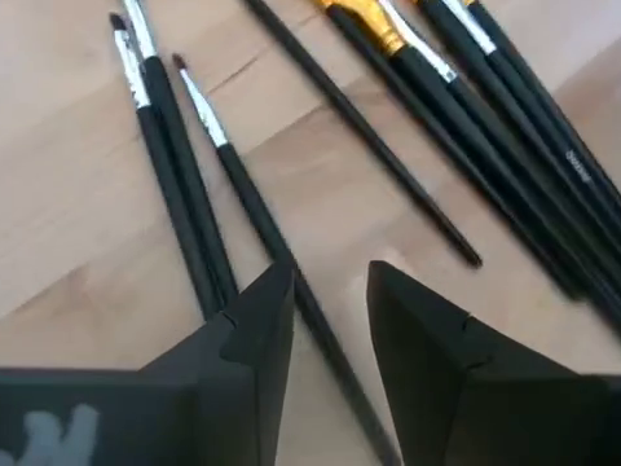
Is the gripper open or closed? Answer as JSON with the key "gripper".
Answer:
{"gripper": "open"}
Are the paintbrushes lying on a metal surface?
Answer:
No, they're lying on a wooden surface.
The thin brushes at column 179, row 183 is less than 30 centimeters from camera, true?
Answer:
Yes.
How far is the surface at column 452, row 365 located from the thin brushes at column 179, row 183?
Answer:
About 9.7 centimeters.
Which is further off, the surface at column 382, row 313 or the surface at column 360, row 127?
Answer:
The surface at column 360, row 127.
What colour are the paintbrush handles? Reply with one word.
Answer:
Black
